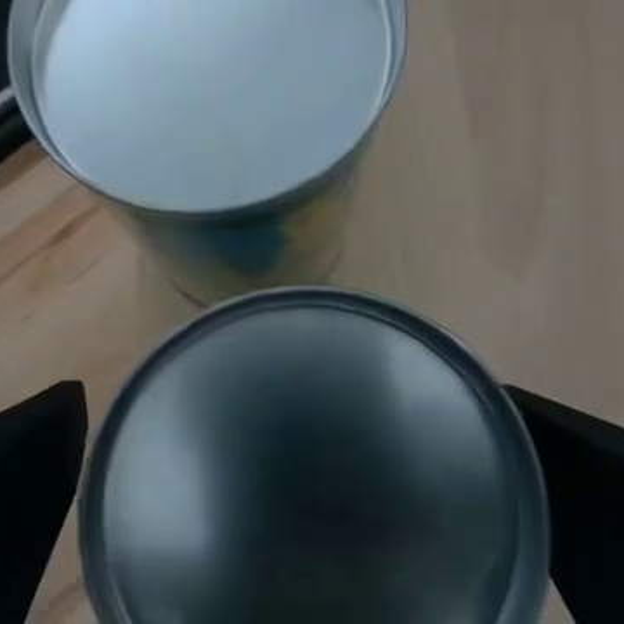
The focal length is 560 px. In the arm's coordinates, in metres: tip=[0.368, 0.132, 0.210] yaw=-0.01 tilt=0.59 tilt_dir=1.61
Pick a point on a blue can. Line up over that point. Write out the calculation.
Blue can: at (312, 458)
Spot straight below the gripper: (298, 415)
Offset right in the image ≈ 0.001 m
Offset up in the image ≈ -0.008 m
Image right, in the arm's axes = (cos(yaw), sin(yaw)) = (cos(-0.01), sin(-0.01)) = (1.000, -0.010)
Image up, in the arm's axes = (-sin(yaw), cos(yaw)) = (0.010, 1.000)
Move = offset right × image right + offset up × image up = 0.001 × (1.000, -0.010) + (-0.008) × (0.010, 1.000) = (0.001, -0.008) m
Goal = tip + move = (0.368, 0.132) + (0.001, -0.008) = (0.369, 0.124) m
Length of the move = √(0.001² + (-0.008)²) = 0.008 m
Already lined up (within 0.02 m)? 0.008 < 0.02, so yes
